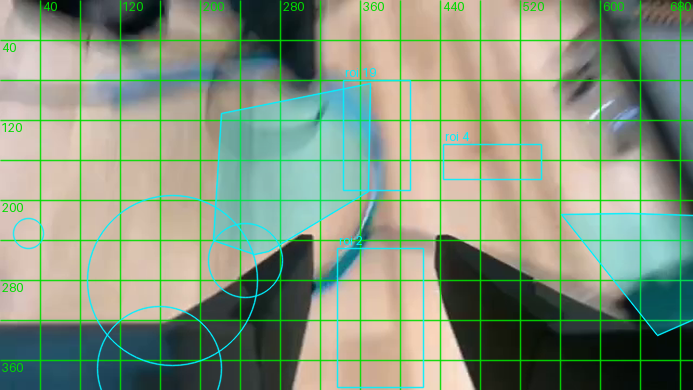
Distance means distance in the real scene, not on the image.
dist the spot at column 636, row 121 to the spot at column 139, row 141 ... 18.6 inches.
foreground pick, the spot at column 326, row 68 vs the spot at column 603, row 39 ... The spot at column 326, row 68.
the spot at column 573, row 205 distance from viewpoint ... 12.5 inches.
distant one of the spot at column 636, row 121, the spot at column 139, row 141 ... The spot at column 636, row 121.
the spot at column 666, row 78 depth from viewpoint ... 15.0 inches.
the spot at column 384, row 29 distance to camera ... 13.8 inches.
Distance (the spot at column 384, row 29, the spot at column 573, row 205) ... 9.7 inches.
